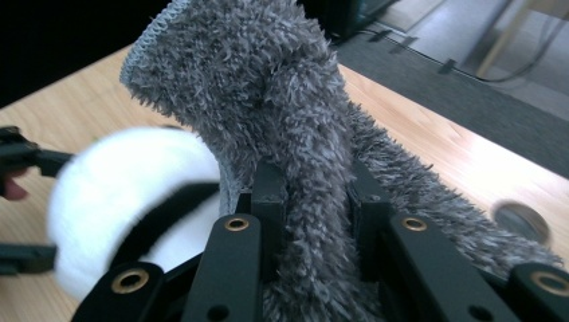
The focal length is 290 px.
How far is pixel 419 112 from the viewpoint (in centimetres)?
36.5

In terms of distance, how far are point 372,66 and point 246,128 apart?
4.800ft

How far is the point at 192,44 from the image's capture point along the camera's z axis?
9.4 cm

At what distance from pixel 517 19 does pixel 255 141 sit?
155.4cm

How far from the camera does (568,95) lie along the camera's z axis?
1.270 meters

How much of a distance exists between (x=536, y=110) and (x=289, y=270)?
1.603 m

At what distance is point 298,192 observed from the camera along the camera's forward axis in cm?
8.1

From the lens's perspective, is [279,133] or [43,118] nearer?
[279,133]

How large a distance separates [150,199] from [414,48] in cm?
162.6

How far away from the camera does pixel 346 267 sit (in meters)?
0.073

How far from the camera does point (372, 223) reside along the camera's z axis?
0.244ft

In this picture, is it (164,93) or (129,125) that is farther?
(129,125)

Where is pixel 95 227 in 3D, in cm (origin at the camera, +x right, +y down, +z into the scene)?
(-11.7, 4.2, 18.1)

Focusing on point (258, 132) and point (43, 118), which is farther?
point (43, 118)

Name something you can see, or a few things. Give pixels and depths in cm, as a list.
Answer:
- panda (126, 181): 19.3 cm
- small dark round disc (521, 218): 28.5 cm
- cloth (269, 81): 9.3 cm

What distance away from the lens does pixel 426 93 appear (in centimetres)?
130.6

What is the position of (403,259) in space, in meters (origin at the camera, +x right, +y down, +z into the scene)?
(0.025, 0.021, 0.061)

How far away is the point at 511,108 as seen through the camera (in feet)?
4.099
